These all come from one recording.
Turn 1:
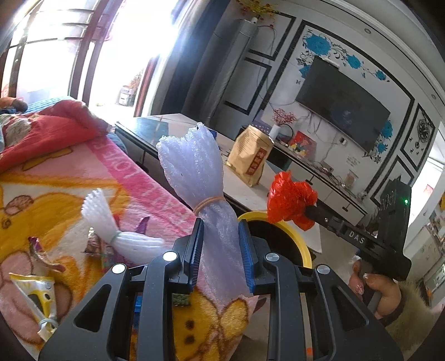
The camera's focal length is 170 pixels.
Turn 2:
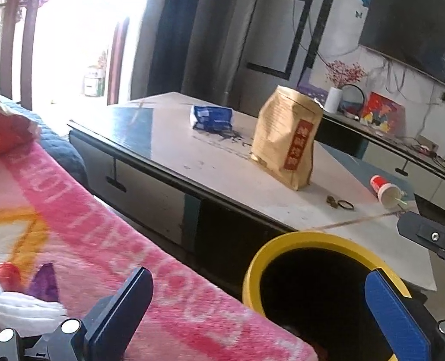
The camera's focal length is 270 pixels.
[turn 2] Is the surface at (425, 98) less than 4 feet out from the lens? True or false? false
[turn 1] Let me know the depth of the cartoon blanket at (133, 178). 1 foot
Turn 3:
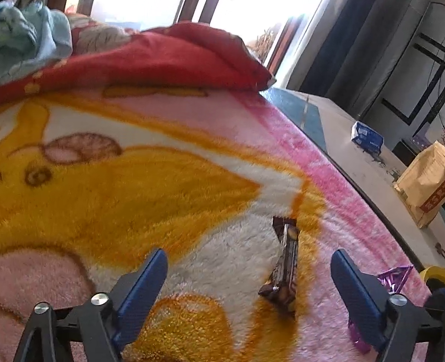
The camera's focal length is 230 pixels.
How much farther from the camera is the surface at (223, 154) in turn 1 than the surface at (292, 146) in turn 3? 2 feet
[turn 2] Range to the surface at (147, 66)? 5 feet
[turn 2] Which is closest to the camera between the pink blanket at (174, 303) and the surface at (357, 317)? the pink blanket at (174, 303)
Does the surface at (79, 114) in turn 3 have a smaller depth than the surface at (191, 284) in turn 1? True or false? false
